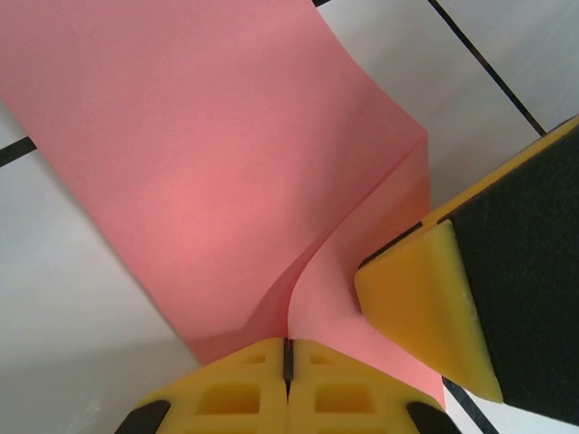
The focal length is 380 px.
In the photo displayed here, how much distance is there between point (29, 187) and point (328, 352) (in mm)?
80

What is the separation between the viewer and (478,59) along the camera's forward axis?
15.1cm

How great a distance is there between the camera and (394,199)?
4.75 inches

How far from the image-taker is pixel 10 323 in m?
0.08

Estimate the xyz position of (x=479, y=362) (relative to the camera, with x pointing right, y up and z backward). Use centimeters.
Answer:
(3.5, -2.7, -7.0)

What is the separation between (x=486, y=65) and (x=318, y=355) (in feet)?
0.44

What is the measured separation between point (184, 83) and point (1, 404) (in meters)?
0.09

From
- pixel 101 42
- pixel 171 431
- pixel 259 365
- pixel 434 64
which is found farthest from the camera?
pixel 434 64

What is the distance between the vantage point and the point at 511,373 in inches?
2.65

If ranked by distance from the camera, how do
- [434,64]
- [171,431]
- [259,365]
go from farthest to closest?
[434,64]
[259,365]
[171,431]

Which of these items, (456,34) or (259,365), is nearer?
(259,365)

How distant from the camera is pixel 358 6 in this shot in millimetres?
139

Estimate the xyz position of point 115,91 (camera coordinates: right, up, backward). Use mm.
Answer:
(-48, 34, -103)

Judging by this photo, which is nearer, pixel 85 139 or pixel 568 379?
pixel 568 379

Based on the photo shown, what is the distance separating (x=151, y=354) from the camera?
89mm

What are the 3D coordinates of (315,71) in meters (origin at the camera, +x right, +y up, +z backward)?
(0.008, 0.047, -0.125)

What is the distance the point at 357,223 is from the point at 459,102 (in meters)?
0.07

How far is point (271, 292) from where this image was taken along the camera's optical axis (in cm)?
10.1

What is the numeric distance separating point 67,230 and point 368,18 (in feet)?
0.40

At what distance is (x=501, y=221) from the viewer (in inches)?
2.50

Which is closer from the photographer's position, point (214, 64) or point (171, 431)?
point (171, 431)

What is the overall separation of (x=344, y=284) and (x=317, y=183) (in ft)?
0.10

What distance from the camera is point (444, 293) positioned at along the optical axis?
71 mm
